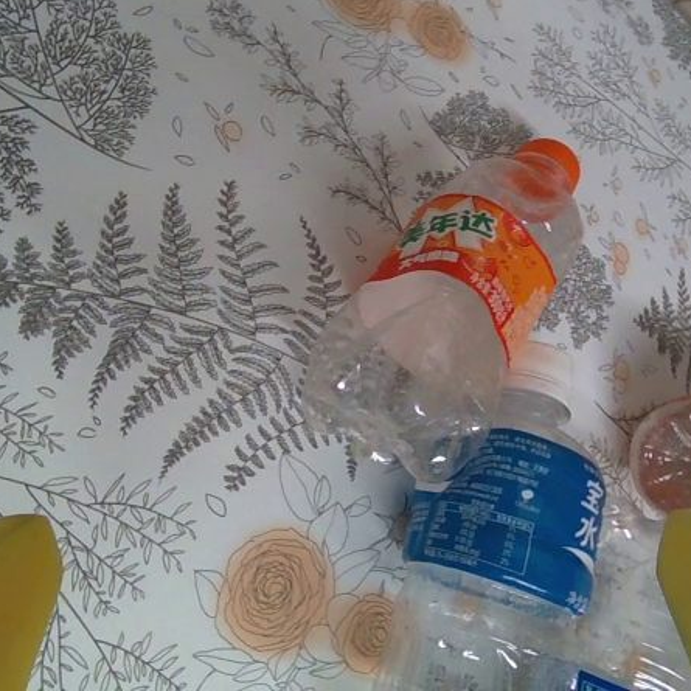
pixel of the orange-labelled bottle: <466, 280>
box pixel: Not in this picture.
